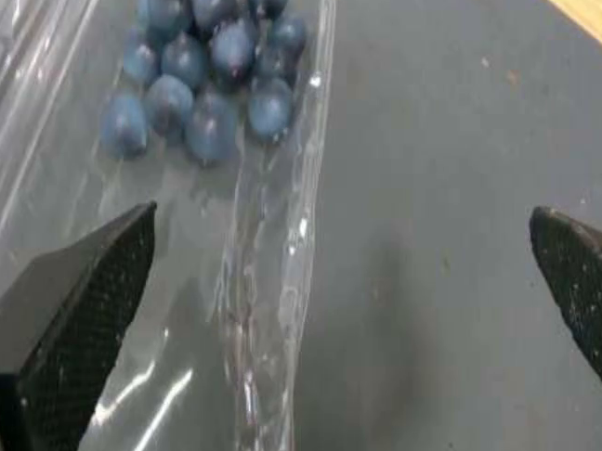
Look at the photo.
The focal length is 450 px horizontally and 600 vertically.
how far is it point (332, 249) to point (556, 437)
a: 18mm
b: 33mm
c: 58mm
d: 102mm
d
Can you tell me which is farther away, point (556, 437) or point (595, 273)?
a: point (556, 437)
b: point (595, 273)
a
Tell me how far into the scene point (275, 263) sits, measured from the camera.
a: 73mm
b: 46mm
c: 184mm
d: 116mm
c
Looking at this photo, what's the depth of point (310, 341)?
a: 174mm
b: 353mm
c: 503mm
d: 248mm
a
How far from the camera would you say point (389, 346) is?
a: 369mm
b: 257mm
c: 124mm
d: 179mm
d
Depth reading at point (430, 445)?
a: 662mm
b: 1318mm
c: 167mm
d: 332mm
c
